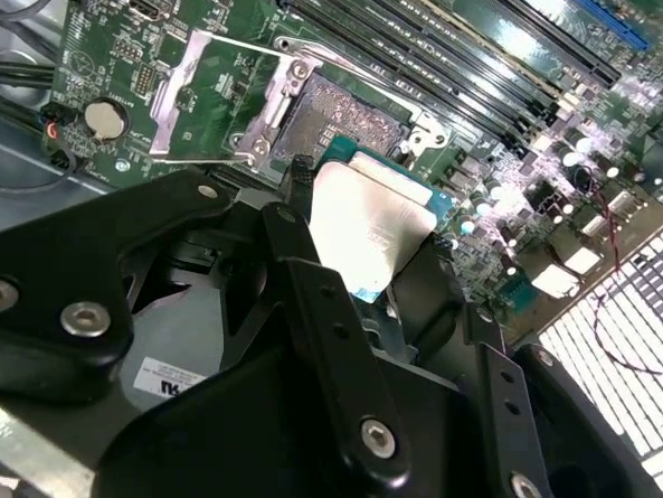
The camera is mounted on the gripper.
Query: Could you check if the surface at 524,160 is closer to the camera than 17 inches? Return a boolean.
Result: true
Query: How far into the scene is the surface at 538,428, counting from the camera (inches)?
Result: about 4.0 inches
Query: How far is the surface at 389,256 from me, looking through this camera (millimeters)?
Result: about 154 millimeters
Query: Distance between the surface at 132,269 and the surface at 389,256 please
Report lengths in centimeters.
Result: about 9.2 centimeters
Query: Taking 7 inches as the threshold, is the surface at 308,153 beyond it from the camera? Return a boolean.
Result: true
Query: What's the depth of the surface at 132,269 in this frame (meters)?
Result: about 0.083 meters
